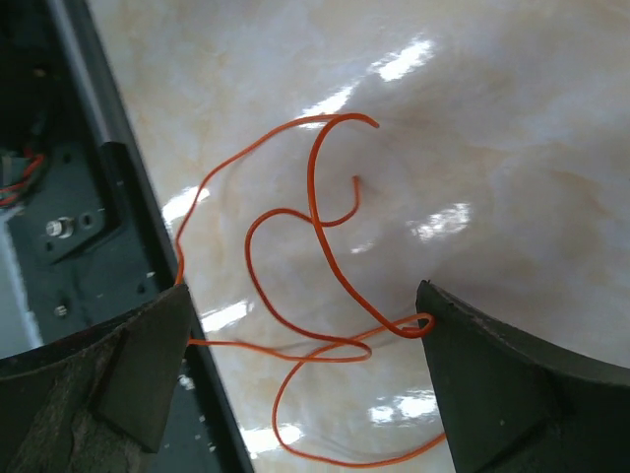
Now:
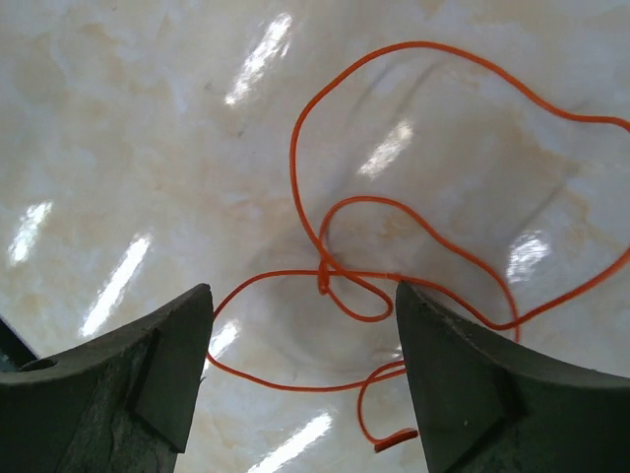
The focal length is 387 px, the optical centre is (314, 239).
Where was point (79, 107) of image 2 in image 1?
[491, 249]
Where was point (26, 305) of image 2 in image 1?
[261, 388]
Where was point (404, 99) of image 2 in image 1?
out of view
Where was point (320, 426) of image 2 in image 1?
out of view
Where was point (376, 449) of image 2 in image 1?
out of view
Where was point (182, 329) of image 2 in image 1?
on the gripper
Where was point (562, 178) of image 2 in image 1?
out of view
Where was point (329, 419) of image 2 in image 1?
out of view
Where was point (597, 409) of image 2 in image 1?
on the gripper
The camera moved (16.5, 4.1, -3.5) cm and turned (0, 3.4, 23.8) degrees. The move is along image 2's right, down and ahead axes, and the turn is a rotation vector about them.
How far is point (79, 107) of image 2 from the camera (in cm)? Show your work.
Same point in image 1: (491, 249)
Lens distortion: small
With the camera's turn undone = (491, 249) rotated by (0, -3.4, -23.8) degrees = (454, 183)
Disparity in x = 454 - 79 = 375 px
Pixels from centre = 454 - 314 = 140 px
Depth = (focal length * move right - pixels from centre * move ahead) / disparity = (387 * 16.5 - 140 * (-3.5)) / 375 = (6385.5 - (-490)) / 375 = 6875.5 / 375 = 18.3 cm
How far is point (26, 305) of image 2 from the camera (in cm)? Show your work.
Same point in image 1: (261, 388)
Lens distortion: small
With the camera's turn undone = (261, 388) rotated by (0, -3.4, -23.8) degrees = (303, 402)
Disparity in x = 303 - 26 = 277 px
Pixels from centre = 303 - 314 = -11 px
Depth = (focal length * move right - pixels from centre * move ahead) / disparity = (387 * 16.5 - (-11) * (-3.5)) / 277 = (6385.5 - 38.5) / 277 = 6347 / 277 = 22.9 cm
